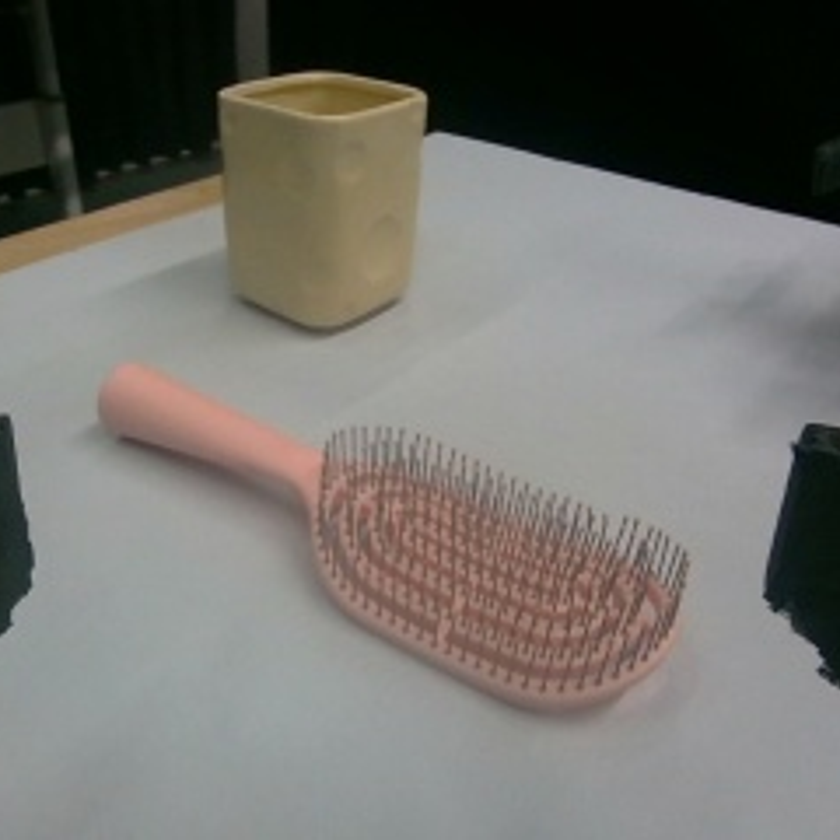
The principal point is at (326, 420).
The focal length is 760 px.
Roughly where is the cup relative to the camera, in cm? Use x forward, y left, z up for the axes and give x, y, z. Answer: (34.9, 0.3, 10.4)
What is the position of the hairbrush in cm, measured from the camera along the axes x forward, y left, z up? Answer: (26.0, -4.6, -4.2)
